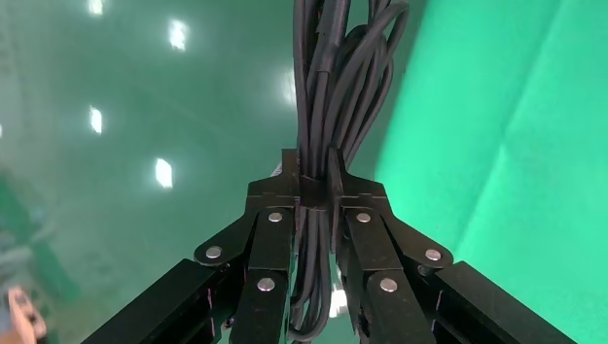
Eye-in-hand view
**Question:** Camera-to-pixel (426, 150) range (centimetres)?
**Answer:** 46.3 cm from the camera.

**Question:** need distance pixel (365, 286) to pixel (426, 150)
(Unit: centimetres)
**Answer:** roughly 38.5 cm

**Question:** How far is pixel (365, 286) from where the picture was taken (centimetres)?
**Answer:** The depth is 9.9 cm.

